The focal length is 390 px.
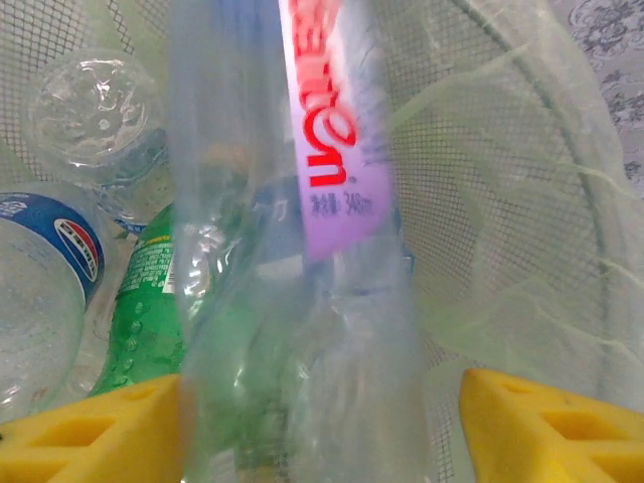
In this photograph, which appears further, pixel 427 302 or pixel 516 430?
pixel 427 302

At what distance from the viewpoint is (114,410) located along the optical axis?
0.235 ft

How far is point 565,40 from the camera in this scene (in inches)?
5.58

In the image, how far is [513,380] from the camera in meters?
0.082

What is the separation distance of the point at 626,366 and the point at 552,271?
0.037 metres

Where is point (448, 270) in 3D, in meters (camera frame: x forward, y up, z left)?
(0.185, -0.013, -0.059)

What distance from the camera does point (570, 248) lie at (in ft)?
0.424

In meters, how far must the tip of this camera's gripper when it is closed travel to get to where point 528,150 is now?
0.116

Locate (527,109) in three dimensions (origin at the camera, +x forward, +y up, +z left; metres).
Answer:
(0.145, 0.050, -0.076)

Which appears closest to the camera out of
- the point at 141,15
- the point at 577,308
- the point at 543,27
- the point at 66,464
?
the point at 66,464

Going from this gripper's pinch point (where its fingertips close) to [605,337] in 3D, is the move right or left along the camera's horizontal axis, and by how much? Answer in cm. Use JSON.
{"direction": "right", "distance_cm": 7.9}

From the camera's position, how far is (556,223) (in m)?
0.136

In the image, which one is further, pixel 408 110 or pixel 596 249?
pixel 408 110

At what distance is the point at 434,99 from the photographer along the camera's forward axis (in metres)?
0.180

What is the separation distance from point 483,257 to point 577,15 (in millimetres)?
211

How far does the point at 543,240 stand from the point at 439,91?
0.269 feet

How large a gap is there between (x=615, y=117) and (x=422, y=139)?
9.36 inches

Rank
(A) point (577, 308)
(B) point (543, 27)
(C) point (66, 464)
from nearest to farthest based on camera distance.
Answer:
(C) point (66, 464) < (A) point (577, 308) < (B) point (543, 27)

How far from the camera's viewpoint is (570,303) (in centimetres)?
12.3

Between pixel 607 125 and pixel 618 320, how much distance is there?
0.064 m

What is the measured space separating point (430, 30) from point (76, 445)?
183 mm

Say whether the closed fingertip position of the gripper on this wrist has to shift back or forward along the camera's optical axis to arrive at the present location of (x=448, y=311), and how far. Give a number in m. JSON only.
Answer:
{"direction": "forward", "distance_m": 0.082}

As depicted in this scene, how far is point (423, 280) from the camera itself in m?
0.202

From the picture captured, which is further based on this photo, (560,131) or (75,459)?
(560,131)

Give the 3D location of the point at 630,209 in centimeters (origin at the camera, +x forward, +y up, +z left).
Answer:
(11.9, 1.0, -9.4)

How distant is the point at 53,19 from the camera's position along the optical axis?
0.161 meters

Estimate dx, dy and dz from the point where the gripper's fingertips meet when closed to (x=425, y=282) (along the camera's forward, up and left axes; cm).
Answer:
(10.6, 1.5, -5.0)
